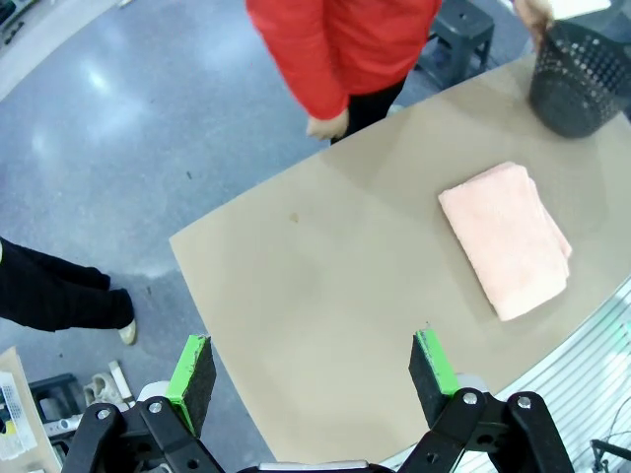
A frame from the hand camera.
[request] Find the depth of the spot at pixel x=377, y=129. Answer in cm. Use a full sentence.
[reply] The camera is separated from the spot at pixel x=377, y=129 by 73.4 cm.
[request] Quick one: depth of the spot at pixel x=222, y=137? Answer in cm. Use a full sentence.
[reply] The distance between the lens and the spot at pixel x=222, y=137 is 176.5 cm.
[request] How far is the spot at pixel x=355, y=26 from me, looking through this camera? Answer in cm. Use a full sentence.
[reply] From the lens, the spot at pixel x=355, y=26 is about 53.7 cm away.
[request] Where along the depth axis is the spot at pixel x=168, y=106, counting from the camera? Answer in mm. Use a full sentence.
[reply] The spot at pixel x=168, y=106 lies at roughly 1861 mm from the camera.
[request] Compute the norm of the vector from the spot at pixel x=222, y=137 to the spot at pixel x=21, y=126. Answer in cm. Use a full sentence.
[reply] The 3D distance between the spot at pixel x=222, y=137 and the spot at pixel x=21, y=126 comes to 189.5 cm.
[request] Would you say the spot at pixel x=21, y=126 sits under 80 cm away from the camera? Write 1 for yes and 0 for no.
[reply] 0
